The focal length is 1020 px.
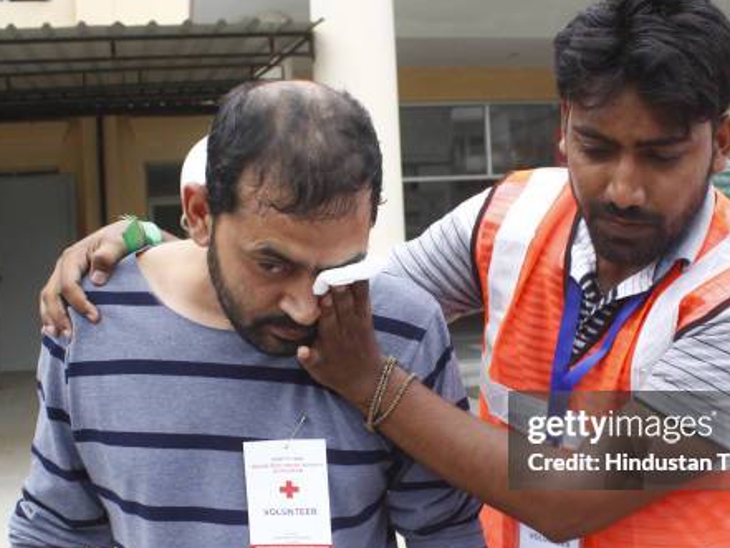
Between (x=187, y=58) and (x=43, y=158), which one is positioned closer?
(x=187, y=58)

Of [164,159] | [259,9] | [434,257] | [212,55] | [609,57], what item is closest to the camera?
[609,57]

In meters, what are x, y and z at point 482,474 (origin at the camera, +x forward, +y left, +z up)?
(1.45, -0.17, -0.29)

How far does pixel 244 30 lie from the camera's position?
266 inches

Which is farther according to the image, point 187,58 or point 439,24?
point 439,24

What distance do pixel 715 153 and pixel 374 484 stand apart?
705 mm

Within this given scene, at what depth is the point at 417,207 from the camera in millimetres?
12587

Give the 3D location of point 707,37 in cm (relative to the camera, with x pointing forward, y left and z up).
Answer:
(140, -47, 33)

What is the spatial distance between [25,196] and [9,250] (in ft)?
2.31

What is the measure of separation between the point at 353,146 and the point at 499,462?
0.49 metres

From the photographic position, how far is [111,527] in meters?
1.61

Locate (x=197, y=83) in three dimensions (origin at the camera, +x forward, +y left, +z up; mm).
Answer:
(8999, 1438, 1640)

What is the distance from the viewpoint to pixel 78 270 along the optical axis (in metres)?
1.59

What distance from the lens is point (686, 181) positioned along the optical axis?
1466 mm

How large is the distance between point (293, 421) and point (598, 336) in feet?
1.59

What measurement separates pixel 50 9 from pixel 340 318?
12.1 metres

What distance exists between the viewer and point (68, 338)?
5.06ft

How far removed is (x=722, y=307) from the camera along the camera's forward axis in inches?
56.0

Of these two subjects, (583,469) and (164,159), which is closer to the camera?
(583,469)

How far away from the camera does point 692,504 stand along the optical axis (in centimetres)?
149

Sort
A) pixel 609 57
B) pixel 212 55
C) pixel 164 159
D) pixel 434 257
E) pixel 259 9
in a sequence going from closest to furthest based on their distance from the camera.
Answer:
pixel 609 57
pixel 434 257
pixel 212 55
pixel 259 9
pixel 164 159

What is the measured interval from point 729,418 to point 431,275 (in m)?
0.62

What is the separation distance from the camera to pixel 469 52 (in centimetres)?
1124
